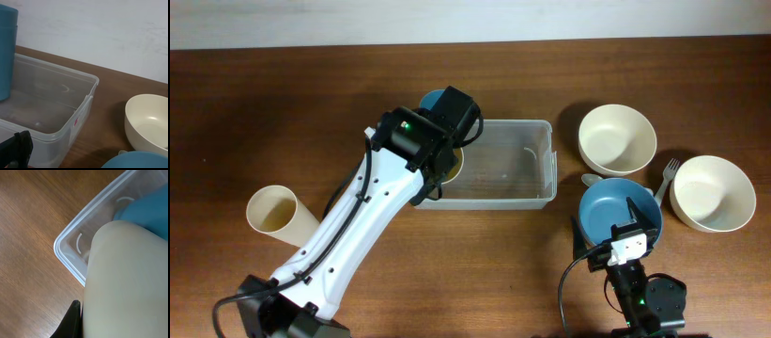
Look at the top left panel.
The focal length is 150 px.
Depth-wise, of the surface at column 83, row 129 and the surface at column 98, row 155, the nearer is the surface at column 98, row 155.
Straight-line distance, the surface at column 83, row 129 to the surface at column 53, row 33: 464 millimetres.
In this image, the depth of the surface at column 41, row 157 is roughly 220 millimetres.
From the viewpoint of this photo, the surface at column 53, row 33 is 653 millimetres away.
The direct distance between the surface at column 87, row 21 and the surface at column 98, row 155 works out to 475 millimetres.
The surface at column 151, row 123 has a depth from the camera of 358 millimetres.
